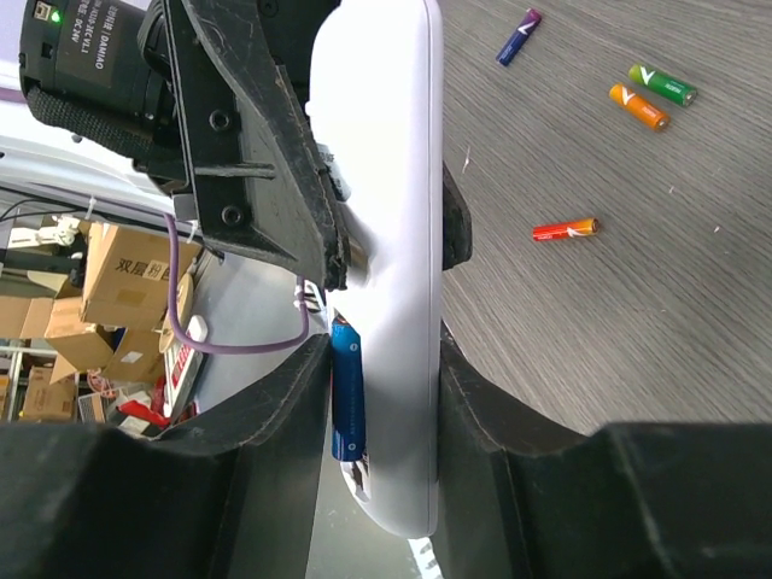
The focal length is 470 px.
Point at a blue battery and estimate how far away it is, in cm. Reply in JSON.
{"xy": [350, 437], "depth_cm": 12.8}
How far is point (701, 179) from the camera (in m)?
0.254
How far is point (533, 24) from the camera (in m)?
0.357
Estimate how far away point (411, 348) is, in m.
0.111
